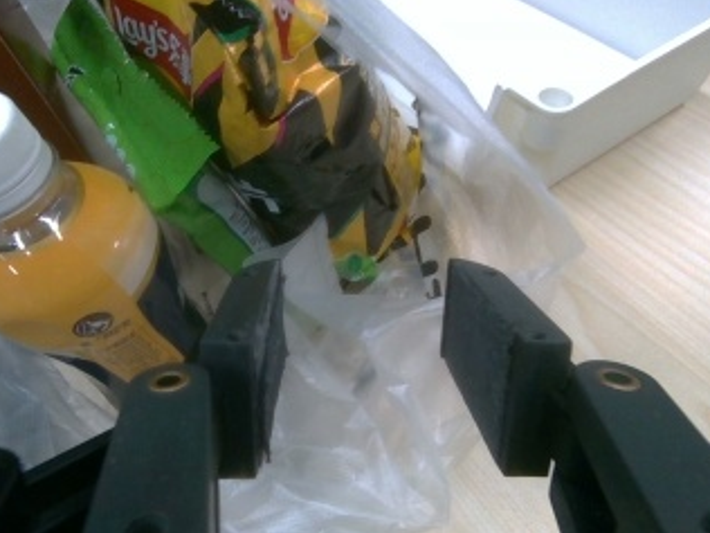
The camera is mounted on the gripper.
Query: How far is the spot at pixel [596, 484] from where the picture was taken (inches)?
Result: 2.7 in from the camera.
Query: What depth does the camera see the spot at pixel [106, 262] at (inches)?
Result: Roughly 5.2 in from the viewpoint.
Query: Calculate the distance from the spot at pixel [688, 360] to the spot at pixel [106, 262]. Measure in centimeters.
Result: Around 25.5 cm.
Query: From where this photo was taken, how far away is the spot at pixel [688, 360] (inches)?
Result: Estimated at 9.4 in.
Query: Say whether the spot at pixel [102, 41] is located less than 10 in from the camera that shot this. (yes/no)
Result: Yes
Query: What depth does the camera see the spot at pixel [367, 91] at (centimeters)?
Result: The spot at pixel [367, 91] sits about 16.3 cm away.
